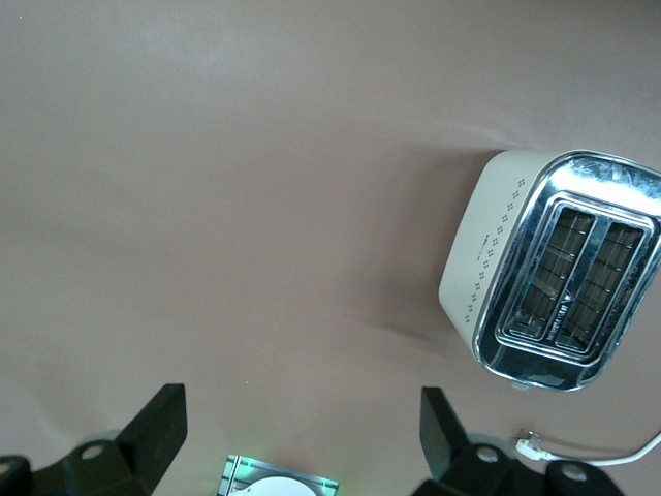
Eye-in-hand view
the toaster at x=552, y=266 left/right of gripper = Right.
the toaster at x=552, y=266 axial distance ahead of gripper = 0.264 m.
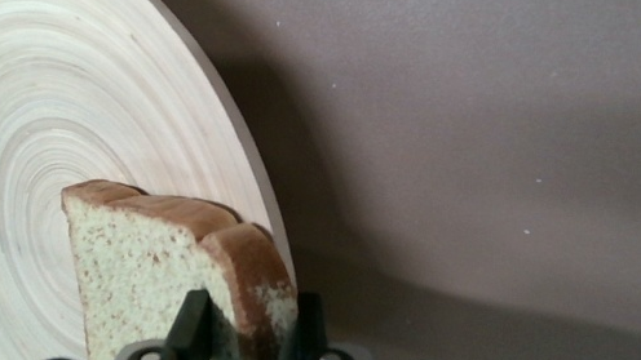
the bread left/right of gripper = Left.
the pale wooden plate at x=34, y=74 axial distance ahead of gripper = 0.089 m.
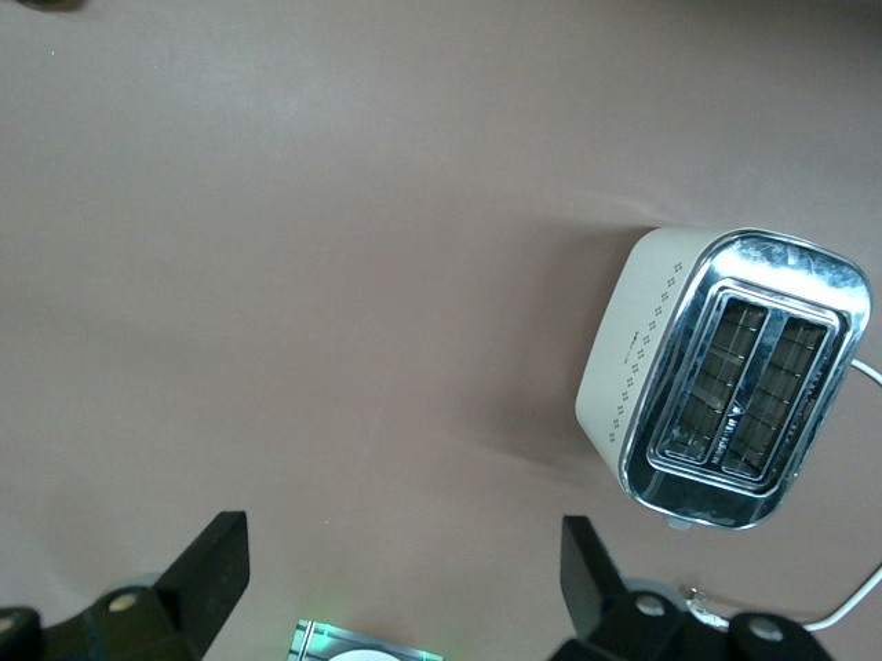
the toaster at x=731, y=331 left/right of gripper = Right.
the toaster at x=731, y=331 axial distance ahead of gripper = 0.291 m.
